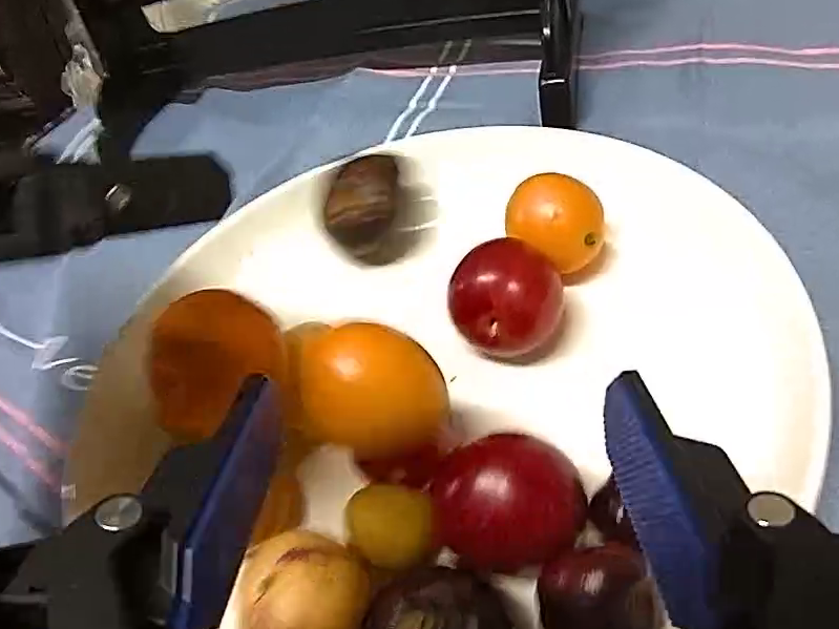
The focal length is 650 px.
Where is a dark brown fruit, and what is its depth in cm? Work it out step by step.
Position in the image: (363, 208)
Opposite edges: (362, 156), (362, 251)
Size in pixels = 251 - 156 = 95 px
Actual size ≈ 4.2 cm
Distance = focal length × actual size / size in pixels = 650 × 4.2 / 95 = 28.7 cm
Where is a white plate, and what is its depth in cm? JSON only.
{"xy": [717, 292], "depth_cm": 20.2}
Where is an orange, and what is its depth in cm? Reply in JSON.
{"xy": [371, 389], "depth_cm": 17.2}
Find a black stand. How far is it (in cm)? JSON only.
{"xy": [350, 29], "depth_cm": 41.5}
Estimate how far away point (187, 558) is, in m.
0.069
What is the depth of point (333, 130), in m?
0.386
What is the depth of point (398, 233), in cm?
28.2
